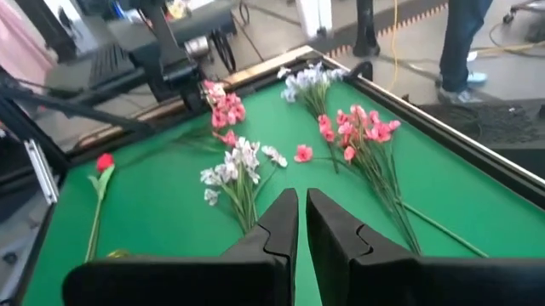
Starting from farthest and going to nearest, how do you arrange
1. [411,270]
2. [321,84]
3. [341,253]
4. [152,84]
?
[152,84] → [321,84] → [341,253] → [411,270]

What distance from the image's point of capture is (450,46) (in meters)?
1.67

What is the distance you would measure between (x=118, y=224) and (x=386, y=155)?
50.1cm

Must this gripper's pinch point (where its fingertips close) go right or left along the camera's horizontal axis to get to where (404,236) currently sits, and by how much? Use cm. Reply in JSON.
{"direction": "right", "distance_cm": 15.8}

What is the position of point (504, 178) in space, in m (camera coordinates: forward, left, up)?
(0.379, -0.319, -0.033)

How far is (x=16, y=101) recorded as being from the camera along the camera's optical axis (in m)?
0.58

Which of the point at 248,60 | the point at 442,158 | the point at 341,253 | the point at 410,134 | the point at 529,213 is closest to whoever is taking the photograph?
the point at 341,253

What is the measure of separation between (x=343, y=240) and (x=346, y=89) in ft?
2.11

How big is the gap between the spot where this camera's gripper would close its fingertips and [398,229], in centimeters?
31.4

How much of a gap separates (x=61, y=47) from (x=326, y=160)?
510.3 cm

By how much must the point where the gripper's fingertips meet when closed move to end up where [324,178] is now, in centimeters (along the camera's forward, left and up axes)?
(36.0, -7.1, -2.3)

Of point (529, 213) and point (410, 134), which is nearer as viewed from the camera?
point (529, 213)

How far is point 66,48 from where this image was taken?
4.09 m

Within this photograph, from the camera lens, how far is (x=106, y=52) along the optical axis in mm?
1159

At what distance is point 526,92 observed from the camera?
174.4 cm

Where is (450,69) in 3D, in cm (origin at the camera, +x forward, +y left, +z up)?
(178.2, -114.4, 56.0)

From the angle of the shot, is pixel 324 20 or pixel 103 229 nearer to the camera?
pixel 103 229

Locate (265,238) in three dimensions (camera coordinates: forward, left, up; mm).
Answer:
(66, 3, -20)

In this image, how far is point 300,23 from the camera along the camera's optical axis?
12.231 ft

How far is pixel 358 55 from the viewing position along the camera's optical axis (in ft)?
8.92

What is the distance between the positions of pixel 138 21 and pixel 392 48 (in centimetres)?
233.6

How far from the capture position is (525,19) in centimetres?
241.4

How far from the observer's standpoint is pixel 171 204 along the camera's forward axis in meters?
0.51

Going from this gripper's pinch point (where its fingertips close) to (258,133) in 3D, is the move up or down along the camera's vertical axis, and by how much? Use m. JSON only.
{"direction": "up", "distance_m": 0.065}

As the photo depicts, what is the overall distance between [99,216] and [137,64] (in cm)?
60.5

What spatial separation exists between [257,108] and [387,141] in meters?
0.34

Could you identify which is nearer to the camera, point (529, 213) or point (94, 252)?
point (529, 213)
